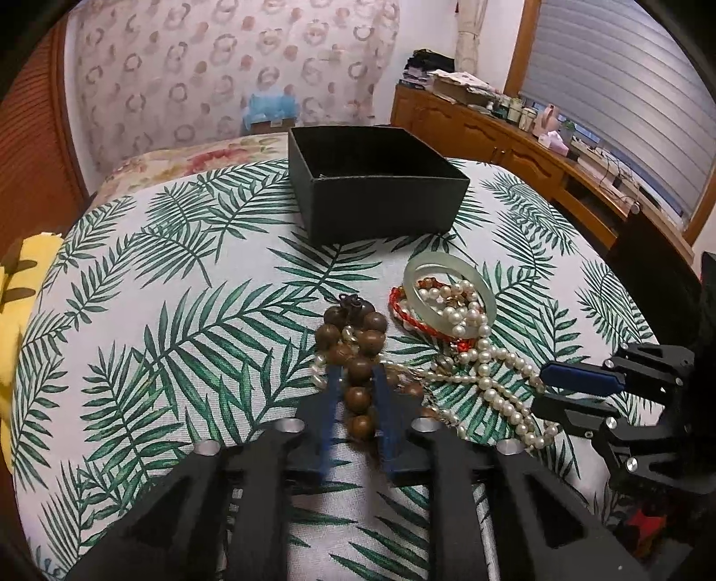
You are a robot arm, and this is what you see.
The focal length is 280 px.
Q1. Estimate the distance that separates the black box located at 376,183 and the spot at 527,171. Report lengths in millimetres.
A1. 1344

